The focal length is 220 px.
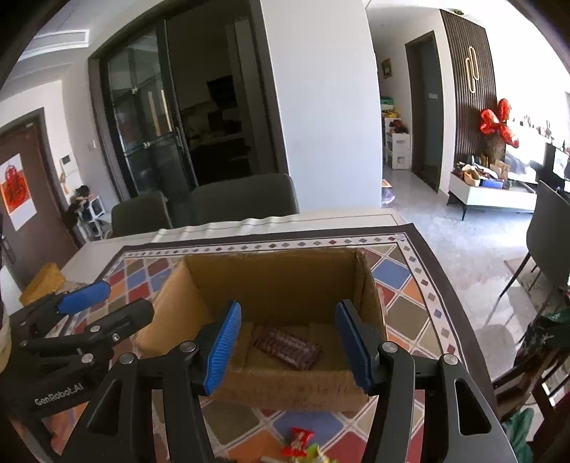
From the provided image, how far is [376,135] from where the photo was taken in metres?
1.13

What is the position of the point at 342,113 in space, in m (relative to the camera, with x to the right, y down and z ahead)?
(0.312, -0.765, 1.078)

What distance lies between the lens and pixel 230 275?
27.9 centimetres

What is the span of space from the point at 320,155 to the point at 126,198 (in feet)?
5.64

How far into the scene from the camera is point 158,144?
1370 millimetres

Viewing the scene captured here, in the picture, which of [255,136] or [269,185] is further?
[255,136]

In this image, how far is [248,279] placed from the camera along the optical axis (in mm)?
279

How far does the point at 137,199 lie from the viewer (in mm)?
806

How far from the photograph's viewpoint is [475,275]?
3.846ft

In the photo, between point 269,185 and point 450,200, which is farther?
point 450,200

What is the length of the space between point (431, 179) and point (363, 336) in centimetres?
322.3

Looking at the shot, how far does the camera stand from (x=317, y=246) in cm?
51.0

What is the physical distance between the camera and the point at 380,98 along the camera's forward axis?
3.03 m

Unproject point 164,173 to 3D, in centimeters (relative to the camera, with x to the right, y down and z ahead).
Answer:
(-101.0, -58.6, 152.1)

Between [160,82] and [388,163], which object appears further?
[388,163]

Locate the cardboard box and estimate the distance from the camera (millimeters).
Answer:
(278, 281), 275 millimeters

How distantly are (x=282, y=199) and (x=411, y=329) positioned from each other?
516 millimetres

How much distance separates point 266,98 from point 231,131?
2.25m
